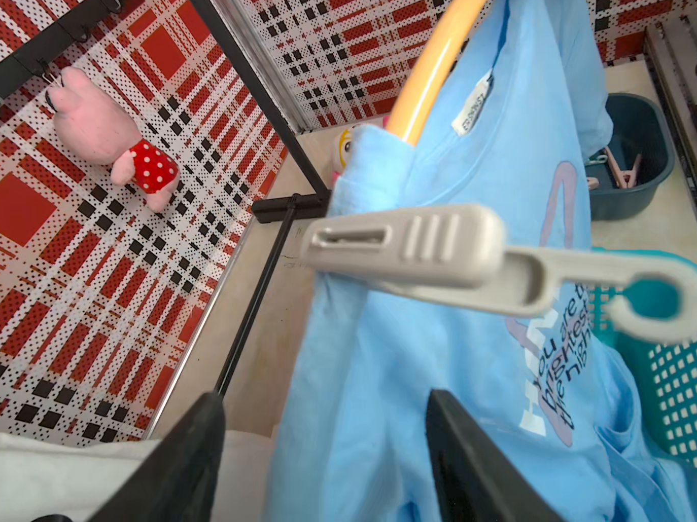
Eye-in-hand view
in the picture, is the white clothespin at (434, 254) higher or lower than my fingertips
Higher.

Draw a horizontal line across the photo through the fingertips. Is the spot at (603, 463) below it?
Yes.

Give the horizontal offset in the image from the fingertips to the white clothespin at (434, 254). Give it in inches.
Right by 0.8 in.

